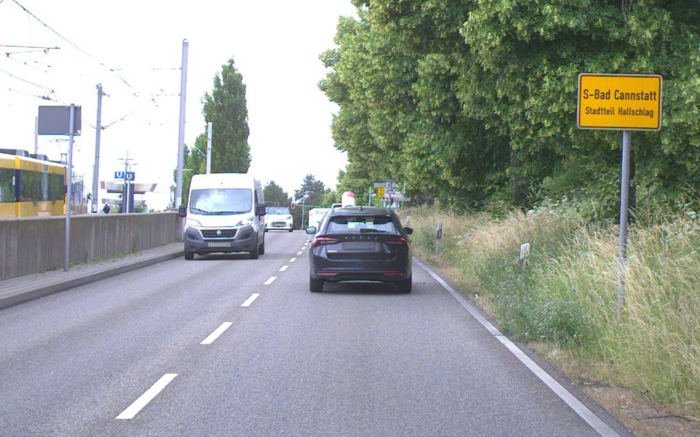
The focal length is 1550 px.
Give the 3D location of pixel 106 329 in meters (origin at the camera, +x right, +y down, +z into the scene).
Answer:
(-2.98, 1.35, 18.96)

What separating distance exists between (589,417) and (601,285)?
6.53 metres

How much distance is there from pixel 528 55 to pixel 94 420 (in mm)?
13120

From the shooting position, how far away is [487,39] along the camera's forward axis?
22.2 meters

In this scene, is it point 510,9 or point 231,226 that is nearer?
point 510,9

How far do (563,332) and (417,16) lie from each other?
8.05 m

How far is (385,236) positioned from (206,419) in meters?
14.3

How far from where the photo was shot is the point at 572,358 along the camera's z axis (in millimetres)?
15539

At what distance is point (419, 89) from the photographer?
126ft

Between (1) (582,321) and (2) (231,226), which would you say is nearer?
(1) (582,321)

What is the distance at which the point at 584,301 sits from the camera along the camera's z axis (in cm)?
1760

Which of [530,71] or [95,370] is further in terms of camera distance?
[530,71]

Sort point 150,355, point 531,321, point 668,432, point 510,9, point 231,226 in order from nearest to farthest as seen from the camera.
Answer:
point 668,432 → point 150,355 → point 531,321 → point 510,9 → point 231,226

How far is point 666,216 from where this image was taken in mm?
23907

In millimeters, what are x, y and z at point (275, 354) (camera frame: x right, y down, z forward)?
(-756, 1390, 15858)

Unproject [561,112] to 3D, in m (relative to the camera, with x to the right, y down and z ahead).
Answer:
(3.06, -1.52, 22.32)

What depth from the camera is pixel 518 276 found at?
2269 cm

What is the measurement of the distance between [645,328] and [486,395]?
3.42 m

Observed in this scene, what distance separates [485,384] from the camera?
13.5 m

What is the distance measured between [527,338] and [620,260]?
1618mm

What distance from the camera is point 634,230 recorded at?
72.0ft

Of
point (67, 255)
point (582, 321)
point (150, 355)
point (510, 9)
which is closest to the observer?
point (150, 355)

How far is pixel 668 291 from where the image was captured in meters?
16.2
